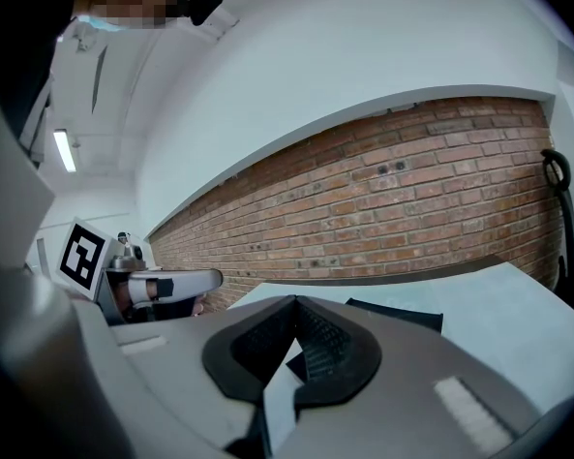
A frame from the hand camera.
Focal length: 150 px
more remote of point [344, 156] and point [210, 213]: point [210, 213]
more remote of point [309, 238] and point [266, 266]: point [266, 266]
point [315, 173] camera range (centimeters): 61.9
measured depth of point [328, 194] (centimeters): 60.6
